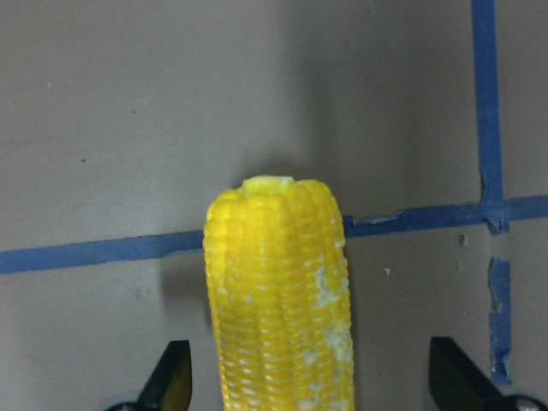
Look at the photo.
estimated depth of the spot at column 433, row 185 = 172 millimetres.
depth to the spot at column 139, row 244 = 170 millimetres.
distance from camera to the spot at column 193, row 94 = 164 millimetres.
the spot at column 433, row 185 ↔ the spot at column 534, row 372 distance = 101 millimetres.
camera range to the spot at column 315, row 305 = 130 millimetres.
